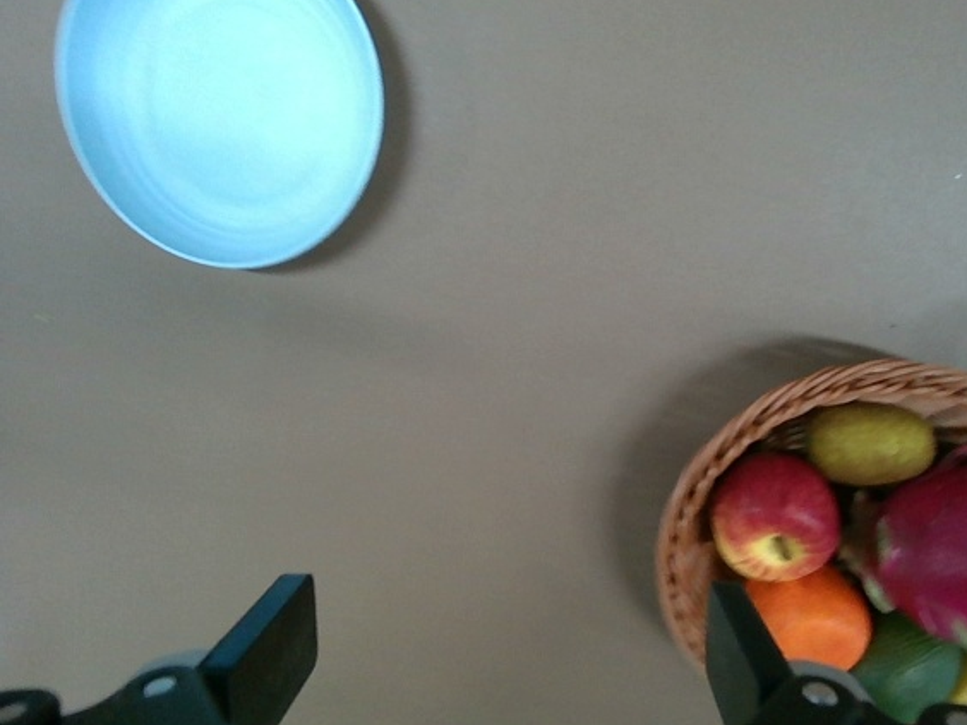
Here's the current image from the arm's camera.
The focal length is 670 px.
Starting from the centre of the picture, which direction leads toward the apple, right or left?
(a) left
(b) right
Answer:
(b) right
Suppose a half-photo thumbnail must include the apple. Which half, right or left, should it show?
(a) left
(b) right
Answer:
(b) right
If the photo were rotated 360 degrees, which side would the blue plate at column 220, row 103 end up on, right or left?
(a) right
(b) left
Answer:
(b) left
